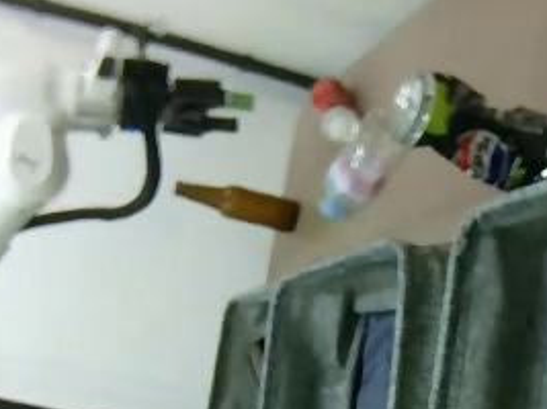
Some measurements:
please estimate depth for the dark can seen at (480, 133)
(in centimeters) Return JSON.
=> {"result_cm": 51.8}
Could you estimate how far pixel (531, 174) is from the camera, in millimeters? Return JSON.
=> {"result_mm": 530}
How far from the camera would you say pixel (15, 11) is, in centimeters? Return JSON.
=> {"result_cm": 178.8}
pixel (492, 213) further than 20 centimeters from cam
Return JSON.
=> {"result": true}
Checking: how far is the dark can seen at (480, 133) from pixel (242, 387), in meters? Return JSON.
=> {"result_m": 0.608}
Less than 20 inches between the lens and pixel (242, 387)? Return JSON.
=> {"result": false}
